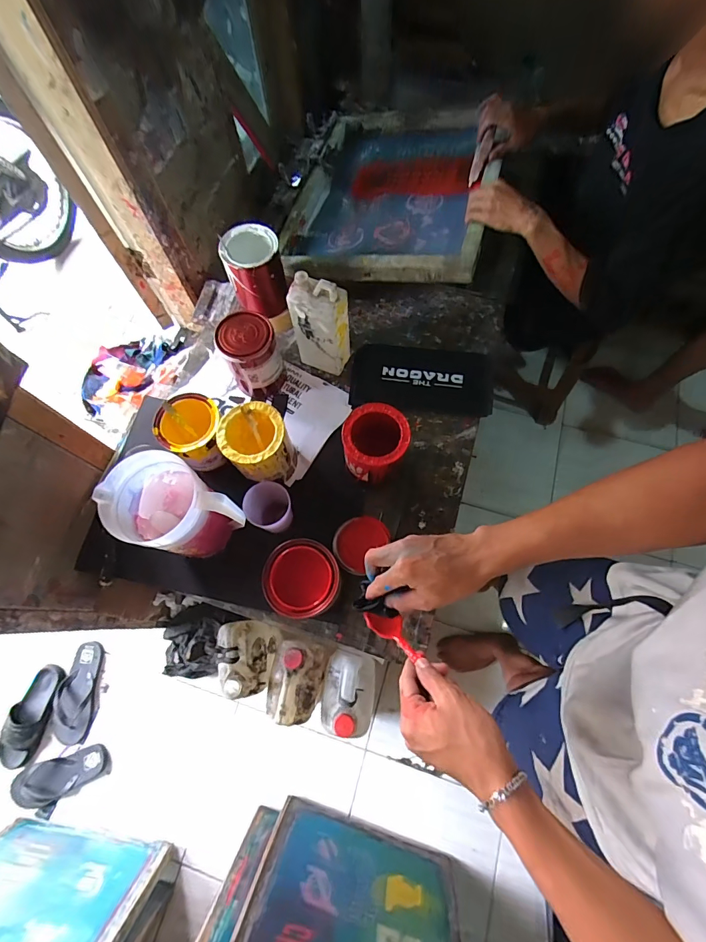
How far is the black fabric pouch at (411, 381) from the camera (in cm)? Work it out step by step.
Opposite edges: (350, 374), (492, 386)
Physical size ≈ 30.1 cm
Size in the image = sqrt((492 - 350)^2 + (386 - 374)^2) = 143 px
Focal length ≈ 400 px
Depth = focal length * physical size / size in the image = 400 * 30.1 / 143 = 84.2 cm
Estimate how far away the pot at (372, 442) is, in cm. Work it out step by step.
Opposite edges: (374, 402), (374, 483)
Physical size ≈ 14.5 cm
Size in the image = 483 - 402 = 81 px
Depth = focal length * physical size / size in the image = 400 * 14.5 / 81 = 71.6 cm
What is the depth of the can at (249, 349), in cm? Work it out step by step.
Opposite edges: (230, 314), (276, 392)
Physical size ≈ 18.2 cm
Size in the image = sqrt((276 - 230)^2 + (392 - 314)^2) = 91 px
Depth = focal length * physical size / size in the image = 400 * 18.2 / 91 = 80.0 cm
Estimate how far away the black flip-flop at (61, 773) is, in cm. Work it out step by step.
Opposite edges: (12, 800), (108, 752)
Physical size ≈ 31.0 cm
Size in the image = sqrt((108 - 12)^2 + (800 - 752)^2) = 107 px
Depth = focal length * physical size / size in the image = 400 * 31.0 / 107 = 115.9 cm
